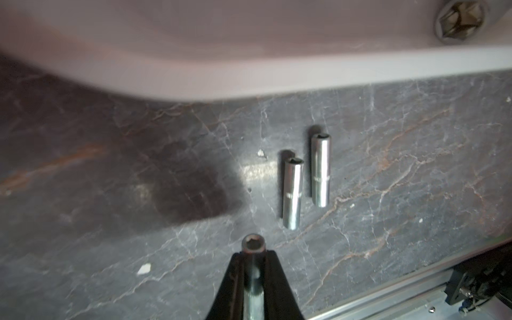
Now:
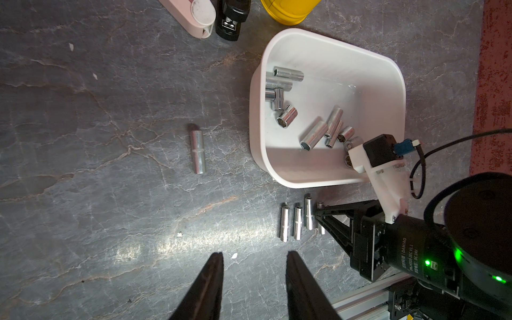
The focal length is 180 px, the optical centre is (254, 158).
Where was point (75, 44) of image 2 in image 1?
out of view
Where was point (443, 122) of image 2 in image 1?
out of view
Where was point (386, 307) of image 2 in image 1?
[442, 288]
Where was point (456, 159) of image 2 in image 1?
out of view
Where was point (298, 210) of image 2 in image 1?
[292, 167]
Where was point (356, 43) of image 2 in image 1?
out of view
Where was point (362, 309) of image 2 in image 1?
[404, 297]
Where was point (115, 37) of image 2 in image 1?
out of view
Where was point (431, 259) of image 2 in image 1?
moved
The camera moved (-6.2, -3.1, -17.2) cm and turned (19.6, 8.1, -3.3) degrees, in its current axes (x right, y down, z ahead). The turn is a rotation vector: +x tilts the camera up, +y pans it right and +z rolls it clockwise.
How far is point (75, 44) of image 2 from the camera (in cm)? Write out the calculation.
Match in image 1: out of view, so can't triangulate
Depth by eye ~ 17.5 cm
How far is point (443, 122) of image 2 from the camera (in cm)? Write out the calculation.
Match in image 1: out of view, so can't triangulate
Depth by eye ~ 44.3 cm
